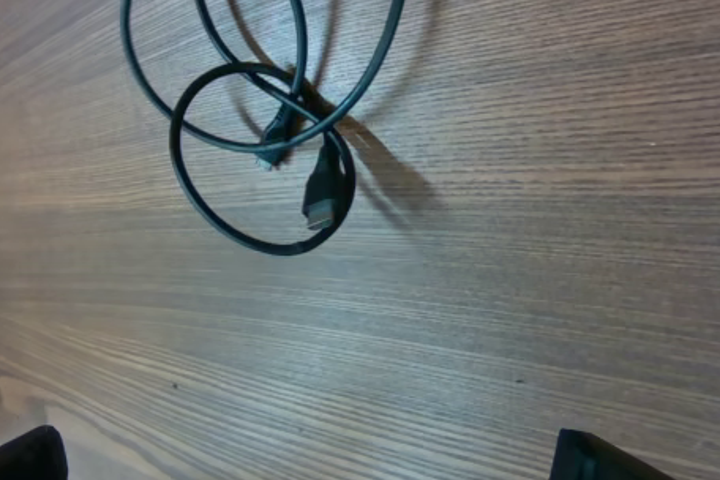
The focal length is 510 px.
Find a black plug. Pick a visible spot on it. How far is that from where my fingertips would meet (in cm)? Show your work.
Where the fingertips would meet: at (316, 455), depth: about 9.5 cm
Black plug: at (324, 188), depth: about 27.3 cm
Ahead = object depth - fingertip depth = 27.3 - 9.5 = 17.8 cm
Right of the fingertips: about 0.4 cm
Down from the fingertips: about -7.7 cm
Straight-line distance = sqrt(ahead^2 + right^2 + down^2) = sqrt(17.8^2 + 0.4^2 + (-7.7)^2) = 19.4 cm
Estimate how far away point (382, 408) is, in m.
0.31
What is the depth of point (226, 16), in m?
0.30
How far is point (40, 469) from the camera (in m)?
0.09
